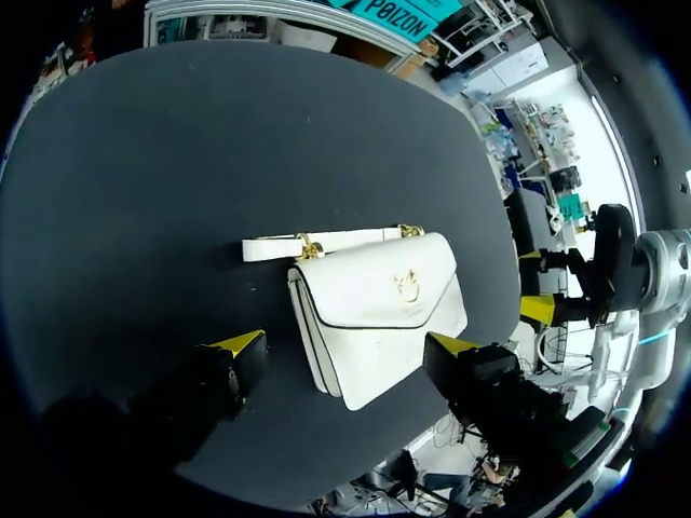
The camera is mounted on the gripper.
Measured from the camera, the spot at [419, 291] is 23 cm away.
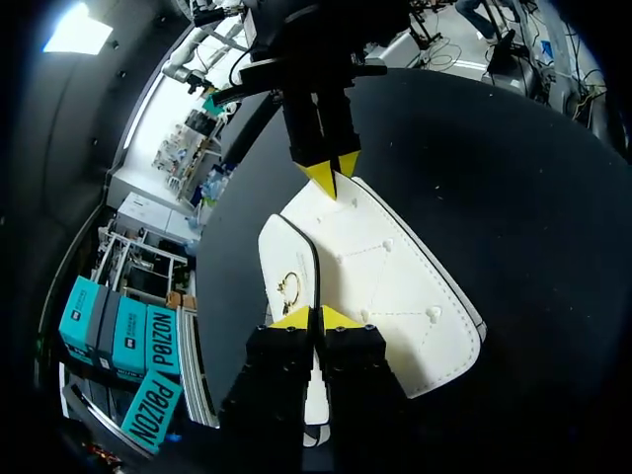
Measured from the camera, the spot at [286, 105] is 13 cm away.
